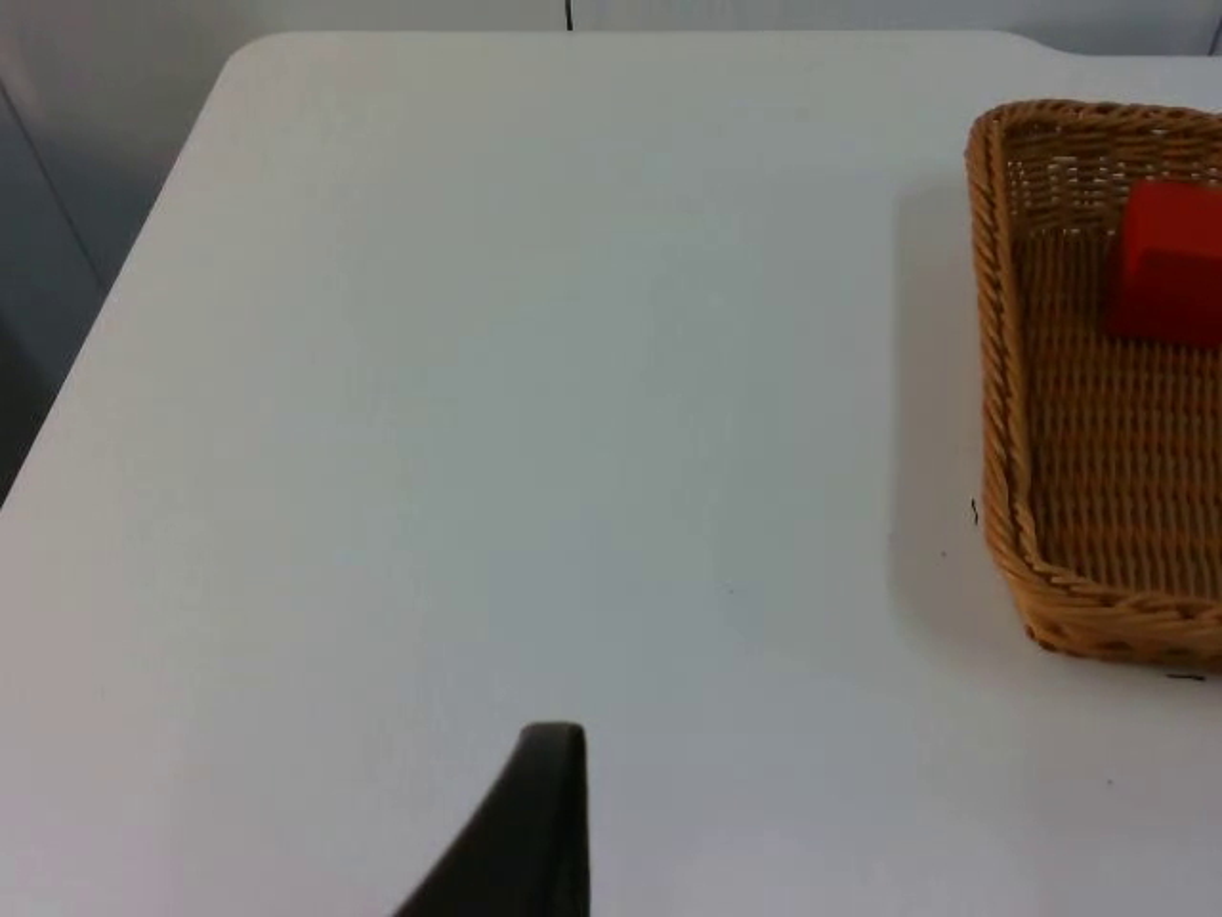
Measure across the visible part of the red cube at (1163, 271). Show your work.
Physical span ≈ 6.8 cm
Edge pixels: (1163, 182), (1163, 341)
Span in pixels = 341 - 182 = 159 px
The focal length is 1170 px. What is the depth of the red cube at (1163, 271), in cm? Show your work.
Distance from the camera = focal length · physical span / span in pixels = 1170 · 6.8 / 159 = 50.0 cm
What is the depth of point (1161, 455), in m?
0.49
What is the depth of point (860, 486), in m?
0.50
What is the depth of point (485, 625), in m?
0.46
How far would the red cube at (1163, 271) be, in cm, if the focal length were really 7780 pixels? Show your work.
Distance from the camera = focal length · physical span / span in pixels = 7780 · 6.8 / 159 = 332.7 cm
